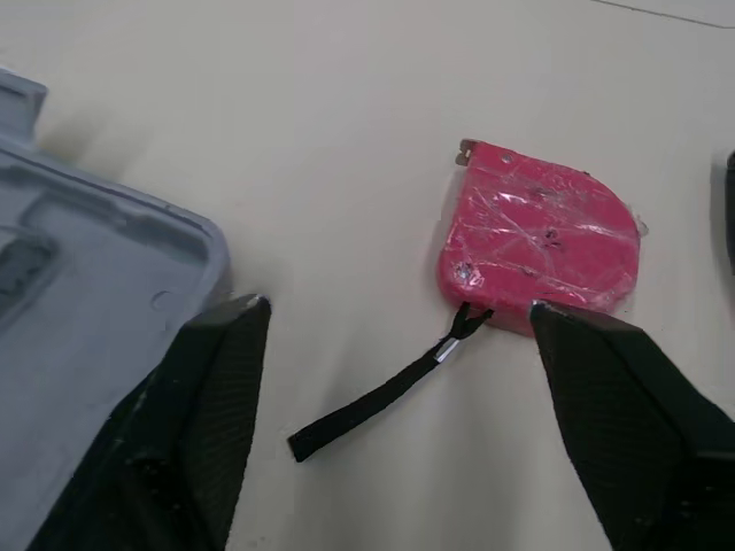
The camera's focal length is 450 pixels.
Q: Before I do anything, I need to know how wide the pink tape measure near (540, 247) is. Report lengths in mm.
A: The pink tape measure near (540, 247): about 55mm.
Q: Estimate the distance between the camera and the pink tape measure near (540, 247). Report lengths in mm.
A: Looks like 132mm.
